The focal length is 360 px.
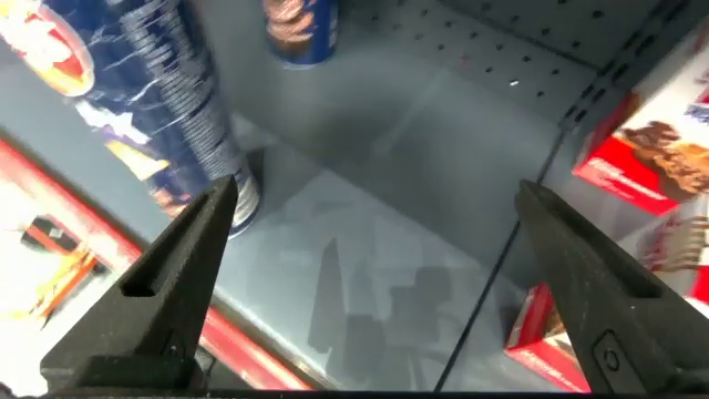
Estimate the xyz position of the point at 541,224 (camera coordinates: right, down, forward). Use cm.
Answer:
(5.3, 0.8, 10.3)

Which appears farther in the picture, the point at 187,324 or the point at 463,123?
the point at 463,123

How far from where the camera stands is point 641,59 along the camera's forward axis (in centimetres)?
26.3

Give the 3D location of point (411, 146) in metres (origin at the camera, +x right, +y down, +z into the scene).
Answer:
(0.048, -0.042, 0.306)

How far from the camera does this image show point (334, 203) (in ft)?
0.90

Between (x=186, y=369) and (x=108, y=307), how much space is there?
2.1 cm

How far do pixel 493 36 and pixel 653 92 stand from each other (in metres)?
0.13

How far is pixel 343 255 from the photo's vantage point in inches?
10.01

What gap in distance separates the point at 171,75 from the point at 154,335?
97 millimetres

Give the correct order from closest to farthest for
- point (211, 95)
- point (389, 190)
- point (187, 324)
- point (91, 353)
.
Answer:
point (91, 353), point (187, 324), point (211, 95), point (389, 190)

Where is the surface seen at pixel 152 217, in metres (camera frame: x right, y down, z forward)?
(-0.144, 0.015, 0.258)

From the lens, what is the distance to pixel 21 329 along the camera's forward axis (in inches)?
42.16

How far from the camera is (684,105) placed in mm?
225

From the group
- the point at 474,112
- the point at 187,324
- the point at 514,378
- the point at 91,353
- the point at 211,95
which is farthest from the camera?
the point at 474,112

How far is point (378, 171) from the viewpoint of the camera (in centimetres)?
29.2

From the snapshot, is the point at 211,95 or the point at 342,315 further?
the point at 342,315

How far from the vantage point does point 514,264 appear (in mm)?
259

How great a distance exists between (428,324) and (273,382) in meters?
0.10

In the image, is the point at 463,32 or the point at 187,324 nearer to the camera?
the point at 187,324

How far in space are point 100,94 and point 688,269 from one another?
0.20 m

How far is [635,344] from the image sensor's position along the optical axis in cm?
7.0

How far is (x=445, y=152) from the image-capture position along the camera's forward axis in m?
0.31

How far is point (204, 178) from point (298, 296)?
10.0 centimetres
